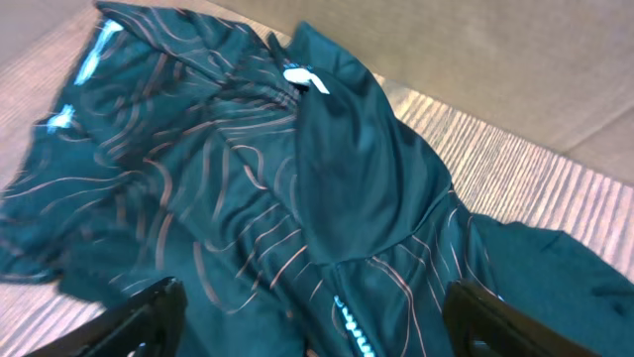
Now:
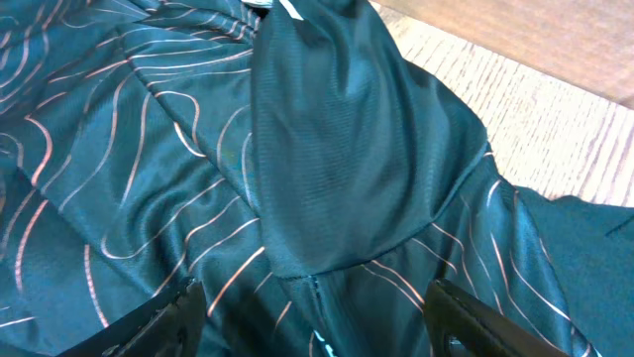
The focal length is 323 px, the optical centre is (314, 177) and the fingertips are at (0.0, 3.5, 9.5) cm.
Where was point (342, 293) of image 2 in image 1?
[353, 275]
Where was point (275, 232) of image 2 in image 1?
[312, 237]
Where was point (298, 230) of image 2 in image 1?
[326, 236]
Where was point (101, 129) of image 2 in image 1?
[198, 169]
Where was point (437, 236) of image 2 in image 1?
[415, 243]
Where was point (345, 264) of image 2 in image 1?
[355, 258]
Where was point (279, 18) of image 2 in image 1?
[314, 96]
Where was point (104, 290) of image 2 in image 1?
[207, 270]
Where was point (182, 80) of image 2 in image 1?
[249, 138]
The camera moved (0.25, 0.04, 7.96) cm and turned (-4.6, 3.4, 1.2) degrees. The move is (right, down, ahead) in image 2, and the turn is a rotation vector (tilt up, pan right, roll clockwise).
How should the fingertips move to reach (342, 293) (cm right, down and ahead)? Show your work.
In image 1: (353, 275)
Lens distortion: small
Without the rotation = (353, 275) rotated by (4.6, -3.4, -1.2) degrees = (335, 246)
Disparity in y = 246 - 293 = -47 px
Pixels from centre = 246 - 177 = 69 px
Depth = (focal length * move down - pixels from centre * move ahead) / disparity = (323 * 0.04 - 69 * 7.96) / (-47) = (12.92 - 549.24) / (-47) = -536.32 / (-47) = 11.4 cm
Right of the camera = (x - centre x) * depth / focal length = (342 - 314) * 11.4 / 323 = 1.0 cm
Down from the camera = (y - centre y) * depth / focal length = (293 - 177) * 11.4 / 323 = 4.1 cm
From the fingertips = (right, down, depth) - fingertips = (1.0, 4.1, 11.4) - (0.0, 3.5, 9.5) = (1.0, 0.6, 1.9) cm
Between the fingers? maybe
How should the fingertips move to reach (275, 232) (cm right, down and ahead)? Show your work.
In image 1: (312, 237)
Lens distortion: small
Without the rotation = (312, 237) rotated by (4.6, -3.4, -1.2) degrees = (294, 211)
Disparity in y = 211 - 232 = -21 px
Pixels from centre = 211 - 177 = 34 px
Depth = (focal length * move down - pixels from centre * move ahead) / disparity = (323 * 0.04 - 34 * 7.96) / (-21) = (12.92 - 270.64) / (-21) = -257.72 / (-21) = 12.3 cm
Right of the camera = (x - centre x) * depth / focal length = (275 - 314) * 12.3 / 323 = -1.5 cm
Down from the camera = (y - centre y) * depth / focal length = (232 - 177) * 12.3 / 323 = 2.1 cm
From the fingertips = (right, down, depth) - fingertips = (-1.5, 2.1, 12.3) - (0.0, 3.5, 9.5) = (-1.5, -1.4, 2.8) cm
Between the fingers? no
